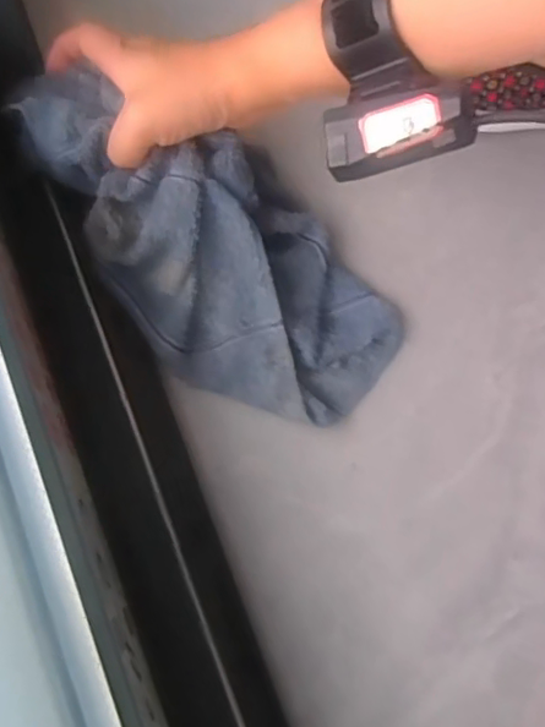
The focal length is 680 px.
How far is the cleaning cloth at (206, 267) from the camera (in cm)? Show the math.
Edges: (41, 74), (346, 417)
True size ≈ 27.9 cm
Apparent size = sqrt((346 - 41)^2 + (417 - 74)^2) = 459 px
Distance = focal length * true size / apparent size = 680 * 27.9 / 459 = 41.3 cm
